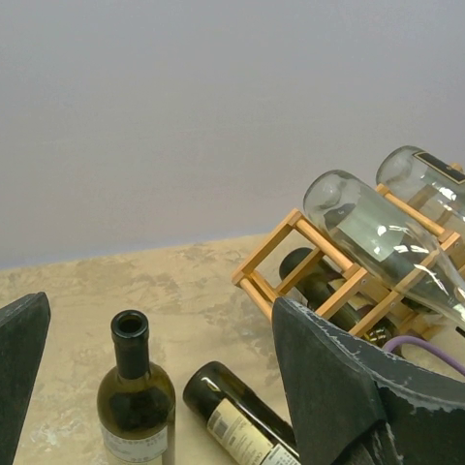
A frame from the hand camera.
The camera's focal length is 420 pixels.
Distance from the jaw tips to the wine bottle at (137, 391) along the approach axis?
~60 millimetres

Is the gap between the fingertips and the wooden wine rack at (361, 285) smaller than 300 millimetres? Reply YES or NO.
NO

In which lateral direction, left or right, does the wine bottle at (137, 391) sit relative to the gripper?
Left

